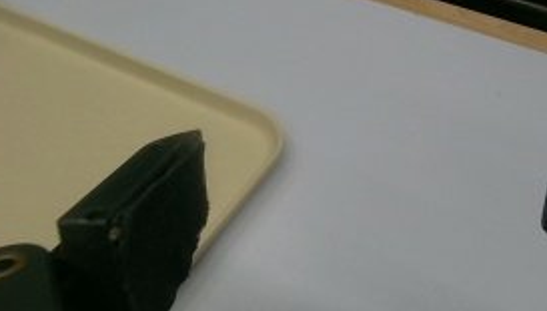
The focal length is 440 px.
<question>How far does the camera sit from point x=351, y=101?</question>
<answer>12.4 in</answer>
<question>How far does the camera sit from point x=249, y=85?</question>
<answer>12.8 in</answer>
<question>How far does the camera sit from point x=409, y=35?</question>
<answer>15.3 in</answer>
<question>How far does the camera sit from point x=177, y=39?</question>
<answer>14.4 in</answer>
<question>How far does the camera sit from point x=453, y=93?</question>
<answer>12.9 in</answer>
